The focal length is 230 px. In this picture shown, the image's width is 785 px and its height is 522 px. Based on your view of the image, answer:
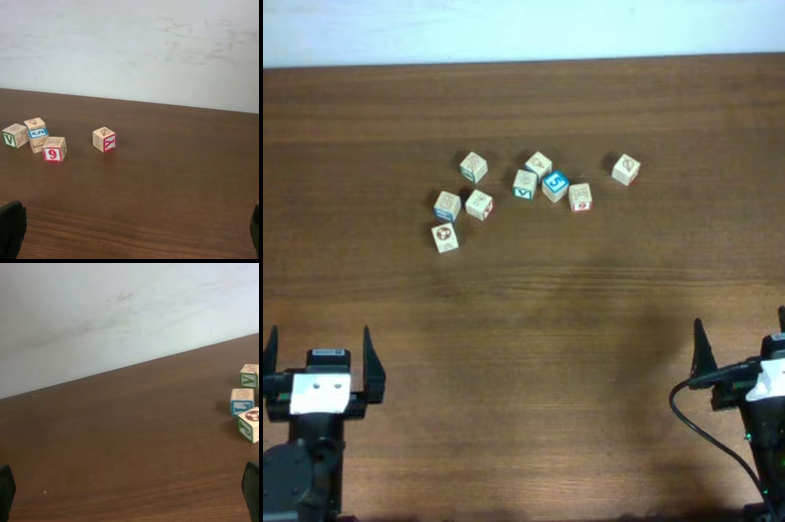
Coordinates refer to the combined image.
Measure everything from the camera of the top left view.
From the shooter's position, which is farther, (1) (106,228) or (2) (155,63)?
(2) (155,63)

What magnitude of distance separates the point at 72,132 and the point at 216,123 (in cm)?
33.0

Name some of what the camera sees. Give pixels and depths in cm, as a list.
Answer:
- red-faced block [103, 139]: 40.8 cm
- white wall [139, 50]: 57.2 cm

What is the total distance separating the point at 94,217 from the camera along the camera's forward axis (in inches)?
11.82

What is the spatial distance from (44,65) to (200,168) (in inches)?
18.94

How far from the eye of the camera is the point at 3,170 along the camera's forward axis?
372mm

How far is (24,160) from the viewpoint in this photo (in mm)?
396

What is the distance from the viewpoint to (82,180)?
36.0 centimetres

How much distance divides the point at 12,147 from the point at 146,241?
0.29 meters

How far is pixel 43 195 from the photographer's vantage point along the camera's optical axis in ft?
1.08

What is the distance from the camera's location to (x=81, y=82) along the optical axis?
25.15 inches

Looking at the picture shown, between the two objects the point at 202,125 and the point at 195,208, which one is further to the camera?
the point at 202,125

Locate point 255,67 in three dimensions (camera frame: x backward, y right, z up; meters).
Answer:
(-0.552, 0.307, 0.149)

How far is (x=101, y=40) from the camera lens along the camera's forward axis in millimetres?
574

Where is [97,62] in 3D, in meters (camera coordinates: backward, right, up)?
(-0.604, -0.082, 0.172)

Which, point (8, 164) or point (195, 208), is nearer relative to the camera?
point (195, 208)

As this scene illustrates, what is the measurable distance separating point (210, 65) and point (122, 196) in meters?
0.40

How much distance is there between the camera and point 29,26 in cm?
58.2
